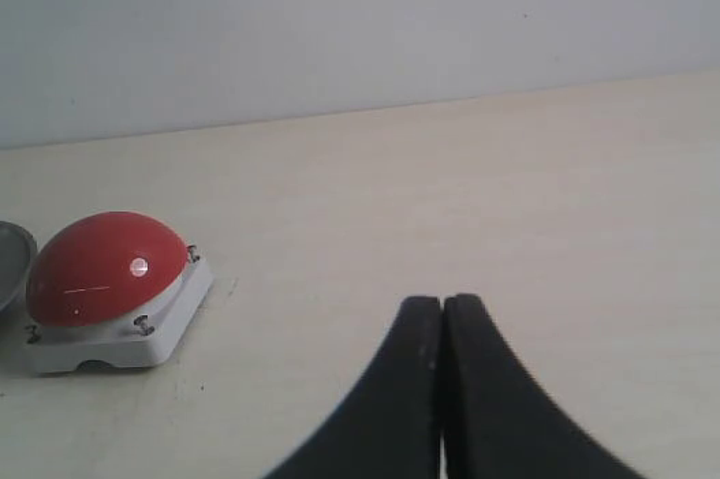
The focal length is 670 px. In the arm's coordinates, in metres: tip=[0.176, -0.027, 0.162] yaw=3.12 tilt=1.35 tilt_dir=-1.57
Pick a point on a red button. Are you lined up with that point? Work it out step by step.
Red button: at (107, 268)
Where the gripper would land, going straight down: below the picture
Error right in the picture: about -0.202 m
Error up in the picture: about 0.210 m
Picture right, in the arm's axes = (cos(yaw), sin(yaw)) = (cos(3.12), sin(3.12)) = (-1.000, 0.022)
Picture up, in the arm's axes = (-sin(yaw), cos(yaw)) = (-0.022, -1.000)
Move = error right * picture right + error up * picture up = -0.202 * (-1.000, 0.022) + 0.210 * (-0.022, -1.000) = (0.197, -0.214) m
New position = tip + move = (0.176, -0.027) + (0.197, -0.214) = (0.373, -0.241) m
Distance to move = sqrt(0.197^2 + (-0.214)^2) = 0.291 m
Lined up (within 0.02 m)? 0.291 >= 0.02, so no
